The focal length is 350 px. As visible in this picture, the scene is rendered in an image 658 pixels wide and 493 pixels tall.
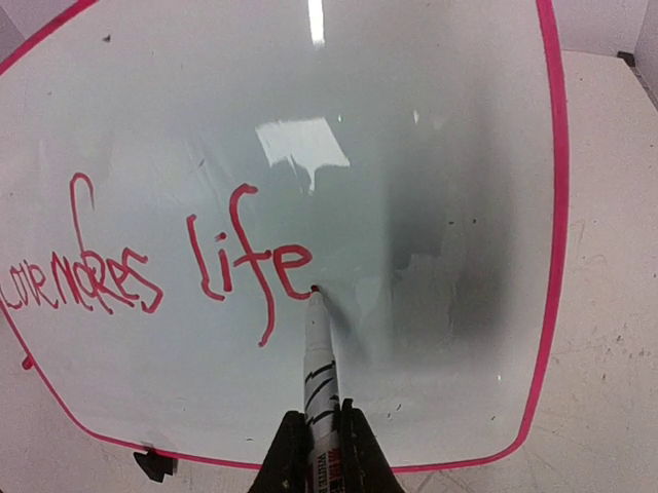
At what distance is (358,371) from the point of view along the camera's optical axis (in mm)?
155

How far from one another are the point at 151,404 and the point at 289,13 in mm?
225

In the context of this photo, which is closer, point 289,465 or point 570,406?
point 289,465

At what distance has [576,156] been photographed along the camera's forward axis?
285 mm

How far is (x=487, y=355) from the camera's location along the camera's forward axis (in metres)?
0.141

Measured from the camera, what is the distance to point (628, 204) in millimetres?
246

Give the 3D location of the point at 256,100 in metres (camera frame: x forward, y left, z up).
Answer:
(0.113, 0.022, 0.051)

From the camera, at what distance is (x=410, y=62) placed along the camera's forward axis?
0.328ft

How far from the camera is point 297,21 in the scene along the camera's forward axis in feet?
0.326

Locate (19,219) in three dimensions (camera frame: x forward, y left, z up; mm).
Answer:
(153, 175, 17)

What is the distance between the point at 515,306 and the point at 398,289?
1.99 inches

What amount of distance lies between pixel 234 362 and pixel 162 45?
0.144m

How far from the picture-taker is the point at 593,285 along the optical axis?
0.226 meters

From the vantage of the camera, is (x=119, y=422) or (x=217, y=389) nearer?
(x=217, y=389)

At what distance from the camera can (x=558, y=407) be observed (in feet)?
0.635

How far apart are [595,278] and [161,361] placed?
0.317 m
